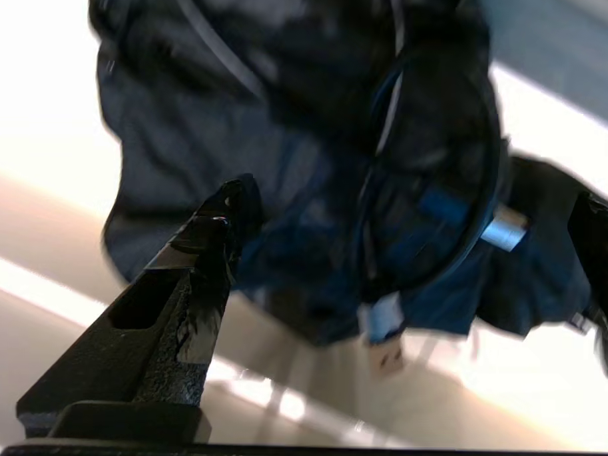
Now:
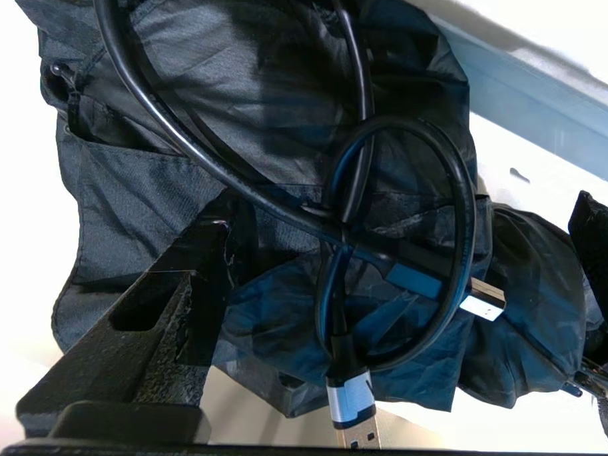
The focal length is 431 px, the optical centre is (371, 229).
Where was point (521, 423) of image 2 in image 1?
[531, 356]
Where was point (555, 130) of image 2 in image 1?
[585, 68]
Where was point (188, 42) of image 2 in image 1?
out of view
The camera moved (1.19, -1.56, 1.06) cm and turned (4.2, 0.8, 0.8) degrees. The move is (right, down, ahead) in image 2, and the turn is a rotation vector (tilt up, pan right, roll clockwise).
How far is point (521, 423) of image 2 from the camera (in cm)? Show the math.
In image 1: (531, 356)
Lens distortion: small
Without the rotation = (531, 356) rotated by (-4.2, -0.8, -0.8) degrees = (530, 388)
Parallax in y = 388 - 423 = -35 px
Pixels from centre = 388 - 229 = 159 px
Depth = (focal length · move down - pixels from centre · move ahead) / parallax = (431 · (-1.56) - 159 · 1.06) / (-35) = (-672.36 - 168.54) / (-35) = -840.9 / (-35) = 24.0 cm
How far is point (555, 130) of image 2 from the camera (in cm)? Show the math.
In image 1: (585, 68)
Lens distortion: small
Without the rotation = (585, 68) rotated by (-4.2, -0.8, -0.8) degrees = (571, 101)
Parallax in y = 101 - 130 = -29 px
Pixels from centre = 101 - 229 = -128 px
Depth = (focal length · move down - pixels from centre · move ahead) / parallax = (431 · (-1.56) - (-128) · 1.06) / (-29) = (-672.36 - (-135.68)) / (-29) = -536.68 / (-29) = 18.5 cm
